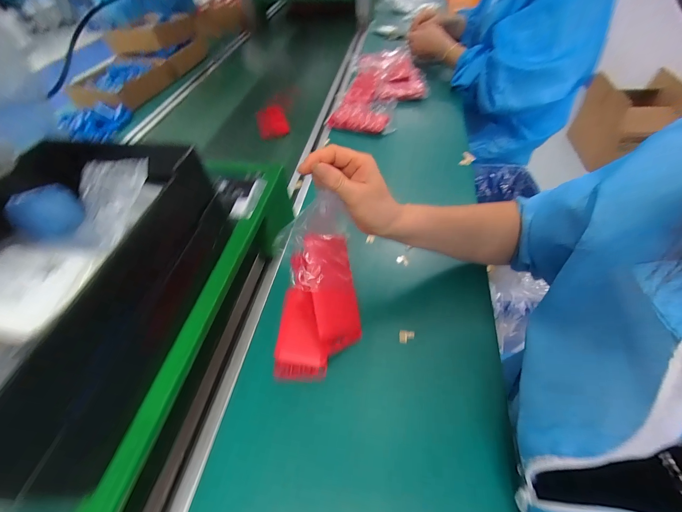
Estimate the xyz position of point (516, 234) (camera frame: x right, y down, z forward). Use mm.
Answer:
(215, -26, 366)

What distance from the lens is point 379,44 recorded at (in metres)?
1.000

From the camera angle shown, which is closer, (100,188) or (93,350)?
(100,188)

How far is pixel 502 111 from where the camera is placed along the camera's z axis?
0.731 metres

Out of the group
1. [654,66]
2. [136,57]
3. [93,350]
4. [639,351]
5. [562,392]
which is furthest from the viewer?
[654,66]

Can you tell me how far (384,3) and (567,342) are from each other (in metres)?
1.488

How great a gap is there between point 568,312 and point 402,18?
1338 mm

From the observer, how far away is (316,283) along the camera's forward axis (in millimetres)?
344

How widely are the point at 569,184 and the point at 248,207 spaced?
14.38 inches

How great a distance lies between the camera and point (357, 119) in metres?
0.658

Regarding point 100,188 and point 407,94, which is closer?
point 100,188

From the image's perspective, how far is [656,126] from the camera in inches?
55.74

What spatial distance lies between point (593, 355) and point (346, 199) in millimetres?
237

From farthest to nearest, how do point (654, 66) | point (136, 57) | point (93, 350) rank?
point (654, 66), point (136, 57), point (93, 350)

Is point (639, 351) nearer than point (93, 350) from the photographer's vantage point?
Yes

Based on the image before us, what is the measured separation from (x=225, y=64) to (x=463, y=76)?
0.736m

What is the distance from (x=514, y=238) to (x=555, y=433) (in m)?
0.224

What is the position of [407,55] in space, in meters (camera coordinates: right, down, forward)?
(0.183, -0.548, 0.818)

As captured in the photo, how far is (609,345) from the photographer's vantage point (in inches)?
8.65

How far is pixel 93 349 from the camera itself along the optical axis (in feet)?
0.881

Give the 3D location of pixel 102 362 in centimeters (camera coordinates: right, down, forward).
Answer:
(-21.5, 9.6, 27.0)

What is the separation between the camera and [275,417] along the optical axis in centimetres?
52.7

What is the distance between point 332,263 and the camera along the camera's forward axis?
13.74 inches
